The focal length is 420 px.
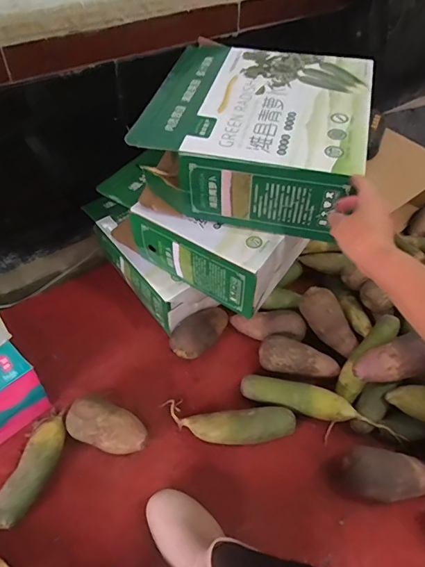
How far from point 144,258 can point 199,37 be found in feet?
1.55

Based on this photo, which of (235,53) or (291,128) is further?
(235,53)

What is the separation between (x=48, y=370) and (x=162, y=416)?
25.6 cm

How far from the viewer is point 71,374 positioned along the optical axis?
2.735ft

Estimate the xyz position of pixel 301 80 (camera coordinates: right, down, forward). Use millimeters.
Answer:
(159, -364, 751)

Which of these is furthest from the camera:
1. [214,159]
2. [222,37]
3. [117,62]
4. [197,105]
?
[222,37]

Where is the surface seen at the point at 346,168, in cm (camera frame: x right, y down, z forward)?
(18.8, -16.2, 58.9)

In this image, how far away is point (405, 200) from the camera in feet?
4.09

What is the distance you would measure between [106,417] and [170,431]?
12.6cm

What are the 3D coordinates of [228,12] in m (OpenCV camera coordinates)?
(0.033, -0.575, 0.887)

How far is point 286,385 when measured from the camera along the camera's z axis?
0.80 m

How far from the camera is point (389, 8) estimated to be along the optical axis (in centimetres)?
79.7

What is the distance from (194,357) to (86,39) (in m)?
0.66

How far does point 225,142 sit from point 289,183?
0.12 meters

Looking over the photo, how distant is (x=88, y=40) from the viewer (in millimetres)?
818

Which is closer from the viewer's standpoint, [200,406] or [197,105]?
[197,105]

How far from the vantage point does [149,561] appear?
0.64 meters

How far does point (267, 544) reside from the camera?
0.68m

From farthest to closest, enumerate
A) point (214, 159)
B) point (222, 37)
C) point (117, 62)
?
1. point (222, 37)
2. point (117, 62)
3. point (214, 159)

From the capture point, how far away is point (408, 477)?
2.210 feet

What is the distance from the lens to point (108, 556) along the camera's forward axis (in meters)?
0.64

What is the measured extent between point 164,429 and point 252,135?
0.54 meters

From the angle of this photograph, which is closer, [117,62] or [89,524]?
[89,524]
